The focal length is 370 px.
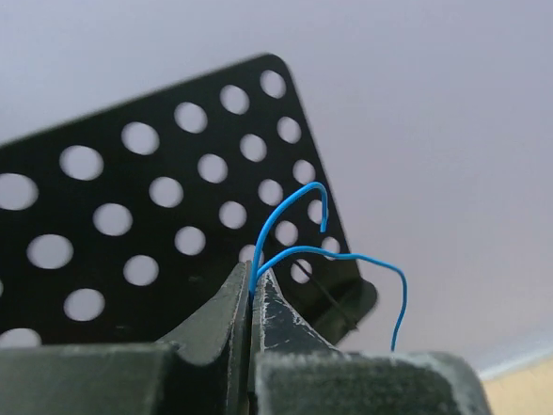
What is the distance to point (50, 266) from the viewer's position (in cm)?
23.4

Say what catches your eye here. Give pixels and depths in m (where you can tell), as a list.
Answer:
- thin blue cable (344, 256)
- black perforated stand plate (110, 217): 0.255 m

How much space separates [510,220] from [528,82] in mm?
230

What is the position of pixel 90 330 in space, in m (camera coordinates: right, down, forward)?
(-0.129, 0.085, 0.251)

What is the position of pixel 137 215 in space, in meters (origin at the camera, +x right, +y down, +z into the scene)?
(-0.101, 0.005, 0.265)

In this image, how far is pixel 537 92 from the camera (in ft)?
1.869

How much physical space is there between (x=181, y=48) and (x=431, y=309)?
609 mm

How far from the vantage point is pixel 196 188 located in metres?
0.290

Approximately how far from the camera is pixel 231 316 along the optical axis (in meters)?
0.091

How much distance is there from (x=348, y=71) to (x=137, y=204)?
38.3 centimetres

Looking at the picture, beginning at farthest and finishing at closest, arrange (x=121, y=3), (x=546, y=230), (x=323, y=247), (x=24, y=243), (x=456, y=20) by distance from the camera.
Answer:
(x=546, y=230), (x=456, y=20), (x=121, y=3), (x=323, y=247), (x=24, y=243)

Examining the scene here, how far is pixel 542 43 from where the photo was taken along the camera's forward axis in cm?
54.5

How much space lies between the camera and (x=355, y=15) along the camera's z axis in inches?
19.79

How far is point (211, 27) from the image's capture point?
0.485 meters

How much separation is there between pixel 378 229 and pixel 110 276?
1.511 ft

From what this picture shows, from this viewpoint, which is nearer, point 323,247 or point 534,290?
point 323,247

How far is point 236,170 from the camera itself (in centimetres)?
31.1

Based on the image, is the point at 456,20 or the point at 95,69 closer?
the point at 95,69
